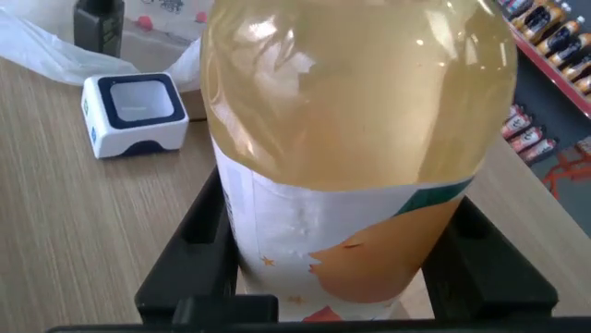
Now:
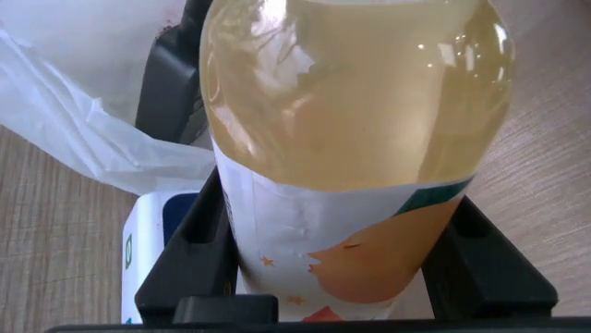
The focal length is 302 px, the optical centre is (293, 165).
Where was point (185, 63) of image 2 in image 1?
[94, 13]
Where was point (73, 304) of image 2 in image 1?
[67, 129]
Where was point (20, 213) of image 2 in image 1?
[29, 95]
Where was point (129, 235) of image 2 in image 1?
[86, 97]
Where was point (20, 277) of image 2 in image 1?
[40, 118]
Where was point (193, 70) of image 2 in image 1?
[99, 17]
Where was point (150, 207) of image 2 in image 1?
[92, 80]
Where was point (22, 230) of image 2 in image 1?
[33, 101]
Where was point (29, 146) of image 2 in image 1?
[21, 66]
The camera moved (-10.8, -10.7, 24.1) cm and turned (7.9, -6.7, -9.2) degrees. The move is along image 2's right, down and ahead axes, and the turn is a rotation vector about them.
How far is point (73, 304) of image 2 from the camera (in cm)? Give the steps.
In image 1: (67, 129)
Lens distortion: small
With the camera's turn undone = (67, 129) rotated by (-7.9, 6.7, 9.2) degrees = (125, 142)
Disparity in y = 142 - 304 = -162 px
Pixels from centre = 142 - 165 = -23 px
Depth = (focal length × move down - pixels from centre × move ahead) / disparity = (302 × (-10.7) - (-23) × 24.1) / (-162) = (-3231.4 - (-554.3)) / (-162) = -2677.1 / (-162) = 16.5 cm
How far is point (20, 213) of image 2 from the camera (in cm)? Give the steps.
In image 1: (29, 95)
Lens distortion: small
With the camera's turn undone = (29, 95) rotated by (-7.9, 6.7, 9.2) degrees = (101, 108)
Disparity in y = 108 - 213 = -105 px
Pixels from centre = 108 - 165 = -57 px
Depth = (focal length × move down - pixels from centre × move ahead) / disparity = (302 × (-10.7) - (-57) × 24.1) / (-105) = (-3231.4 - (-1373.7)) / (-105) = -1857.7 / (-105) = 17.7 cm
